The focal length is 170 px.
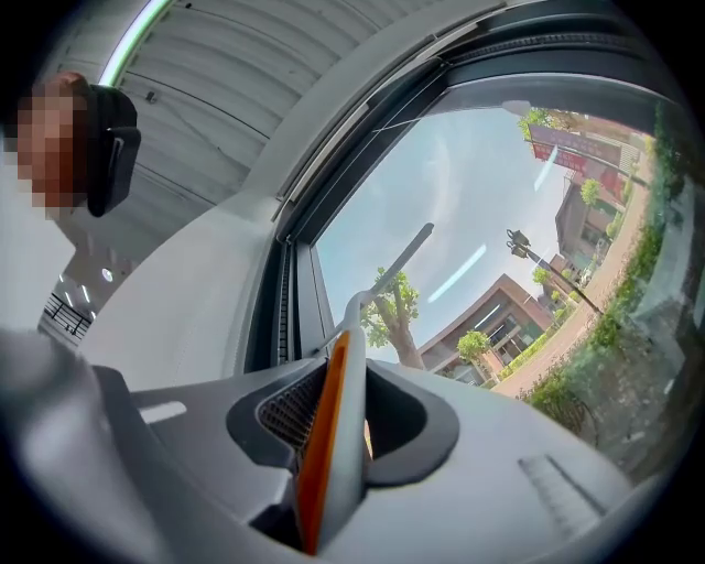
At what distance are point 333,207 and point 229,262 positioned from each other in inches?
12.43

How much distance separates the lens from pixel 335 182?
0.434 metres

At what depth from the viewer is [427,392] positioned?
0.192 ft

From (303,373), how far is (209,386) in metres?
0.047

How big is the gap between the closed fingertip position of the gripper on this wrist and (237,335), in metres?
0.239

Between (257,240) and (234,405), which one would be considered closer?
(234,405)

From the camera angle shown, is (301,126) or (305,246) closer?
(305,246)

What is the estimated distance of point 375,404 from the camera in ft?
0.272

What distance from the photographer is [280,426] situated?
0.203ft

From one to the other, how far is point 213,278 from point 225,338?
0.144 m

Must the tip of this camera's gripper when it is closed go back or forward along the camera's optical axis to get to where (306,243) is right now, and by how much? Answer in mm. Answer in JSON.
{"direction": "forward", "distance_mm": 407}

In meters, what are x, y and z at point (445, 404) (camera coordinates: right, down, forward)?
(0.037, 0.049, 0.049)

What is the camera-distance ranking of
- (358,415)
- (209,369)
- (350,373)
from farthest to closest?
(209,369) > (350,373) > (358,415)

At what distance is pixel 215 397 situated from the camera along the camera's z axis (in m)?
0.045

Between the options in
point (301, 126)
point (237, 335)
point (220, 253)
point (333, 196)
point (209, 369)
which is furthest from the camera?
point (301, 126)

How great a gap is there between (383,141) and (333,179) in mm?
175

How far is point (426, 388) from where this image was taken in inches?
2.43

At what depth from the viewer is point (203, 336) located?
0.670 feet

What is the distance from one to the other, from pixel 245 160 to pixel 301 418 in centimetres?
168.1

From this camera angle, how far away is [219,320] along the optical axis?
245 mm

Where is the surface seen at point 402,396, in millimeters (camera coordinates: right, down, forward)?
(24, 54, 64)

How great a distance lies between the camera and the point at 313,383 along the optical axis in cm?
9.2

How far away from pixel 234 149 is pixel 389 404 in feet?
5.761

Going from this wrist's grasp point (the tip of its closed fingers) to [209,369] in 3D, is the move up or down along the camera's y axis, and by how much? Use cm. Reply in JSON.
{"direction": "down", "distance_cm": 7.9}

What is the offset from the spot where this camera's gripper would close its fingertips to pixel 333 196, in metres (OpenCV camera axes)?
(-0.038, -0.288, 0.342)

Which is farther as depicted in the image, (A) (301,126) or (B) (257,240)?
(A) (301,126)

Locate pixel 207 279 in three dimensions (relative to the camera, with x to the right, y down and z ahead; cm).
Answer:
(-29.0, 0.2, 28.1)
